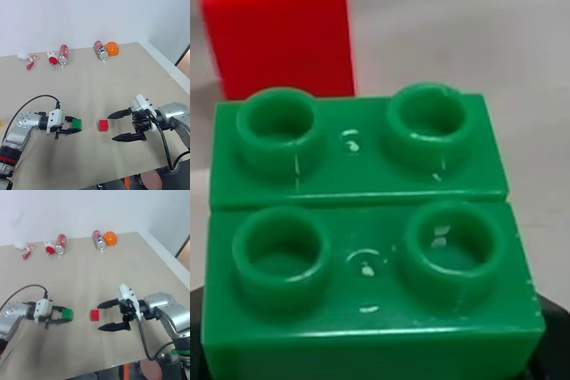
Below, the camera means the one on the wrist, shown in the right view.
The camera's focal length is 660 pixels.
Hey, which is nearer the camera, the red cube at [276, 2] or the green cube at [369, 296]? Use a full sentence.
Depth-wise, of the red cube at [276, 2] and the green cube at [369, 296], the nearer is the green cube.
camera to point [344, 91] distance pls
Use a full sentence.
Seen from the camera, point [344, 91] lies at a depth of 150 mm.
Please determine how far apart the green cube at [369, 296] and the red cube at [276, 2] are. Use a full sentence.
As the crow flies, the green cube at [369, 296] to the red cube at [276, 2] is 85 mm.
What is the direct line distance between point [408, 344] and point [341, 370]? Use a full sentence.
A string stretched from point [408, 344] to point [341, 370] would measure 8 mm.
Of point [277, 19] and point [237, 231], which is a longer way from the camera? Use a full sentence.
Between point [277, 19] and point [237, 231], the more distant from the lens is point [277, 19].
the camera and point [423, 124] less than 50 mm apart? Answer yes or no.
no
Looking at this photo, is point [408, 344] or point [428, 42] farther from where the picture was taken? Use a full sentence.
In terms of distance to the camera, between point [408, 344] and point [428, 42] the larger belongs to point [428, 42].
